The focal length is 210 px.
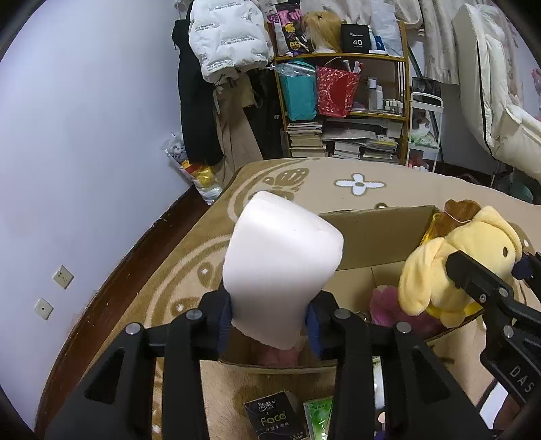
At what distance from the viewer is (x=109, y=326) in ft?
2.273

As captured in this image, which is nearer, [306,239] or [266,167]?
[306,239]

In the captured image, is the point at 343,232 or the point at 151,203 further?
the point at 151,203

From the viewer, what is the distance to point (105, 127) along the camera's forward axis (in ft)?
2.190

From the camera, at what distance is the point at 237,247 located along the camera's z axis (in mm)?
89

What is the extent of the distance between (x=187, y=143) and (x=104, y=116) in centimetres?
46.3

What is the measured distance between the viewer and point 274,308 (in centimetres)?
9.3

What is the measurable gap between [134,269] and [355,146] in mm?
1366

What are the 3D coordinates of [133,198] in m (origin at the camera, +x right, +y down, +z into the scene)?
(-0.686, -0.114, 0.903)

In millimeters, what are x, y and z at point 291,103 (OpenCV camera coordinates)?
(120, -582, 911)

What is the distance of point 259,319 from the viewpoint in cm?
9.7

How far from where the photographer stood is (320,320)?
0.075 metres

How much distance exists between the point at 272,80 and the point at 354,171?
0.851 m

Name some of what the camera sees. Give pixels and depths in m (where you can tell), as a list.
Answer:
- black tissue pack (274, 420)
- white soft foam block (284, 264): 0.086 m
- cluttered shelf (342, 102): 0.820 m
- open cardboard box (372, 234): 0.220 m
- green pack (318, 416)

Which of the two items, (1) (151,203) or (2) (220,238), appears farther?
(1) (151,203)

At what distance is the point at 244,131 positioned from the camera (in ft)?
3.361

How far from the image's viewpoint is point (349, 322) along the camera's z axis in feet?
0.229

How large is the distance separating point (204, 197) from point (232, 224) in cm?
86.1
